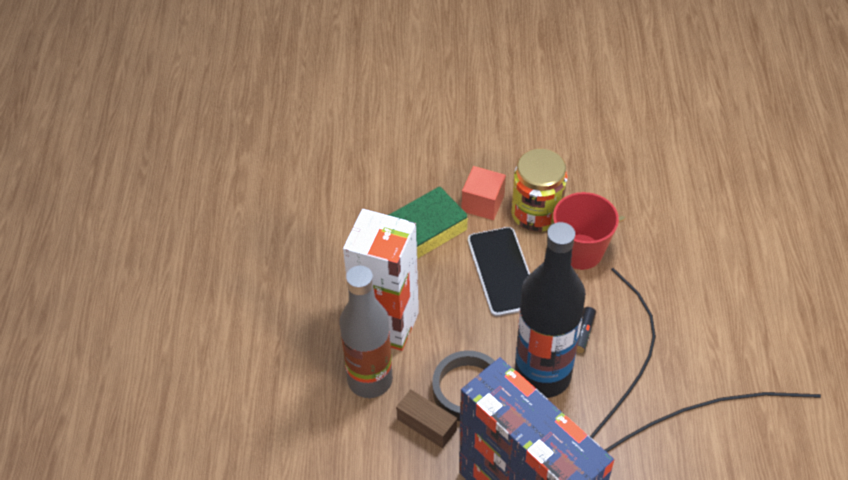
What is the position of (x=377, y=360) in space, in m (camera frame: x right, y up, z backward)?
(-0.058, -0.149, -1.417)

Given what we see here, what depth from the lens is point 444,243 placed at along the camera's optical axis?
64.40 inches

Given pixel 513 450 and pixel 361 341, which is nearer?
pixel 513 450

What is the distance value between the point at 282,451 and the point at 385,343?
19.4 cm

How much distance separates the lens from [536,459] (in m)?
1.202

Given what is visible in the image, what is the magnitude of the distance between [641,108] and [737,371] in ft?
1.581

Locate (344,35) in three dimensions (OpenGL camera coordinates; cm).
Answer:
(-13.2, 34.0, -190.2)

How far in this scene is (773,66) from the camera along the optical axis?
1842 mm

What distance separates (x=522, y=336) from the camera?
4.599ft

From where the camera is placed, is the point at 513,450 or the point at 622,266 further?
the point at 622,266

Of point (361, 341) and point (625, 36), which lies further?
point (625, 36)

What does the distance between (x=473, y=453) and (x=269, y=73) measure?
0.791 m

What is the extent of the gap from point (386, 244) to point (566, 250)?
0.772ft

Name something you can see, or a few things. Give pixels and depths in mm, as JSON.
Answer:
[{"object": "box", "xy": [388, 267], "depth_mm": 1382}]

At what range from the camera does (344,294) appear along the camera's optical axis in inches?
62.39

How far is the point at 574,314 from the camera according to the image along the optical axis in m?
1.338

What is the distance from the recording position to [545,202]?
158.6cm

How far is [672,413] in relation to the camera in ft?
4.788
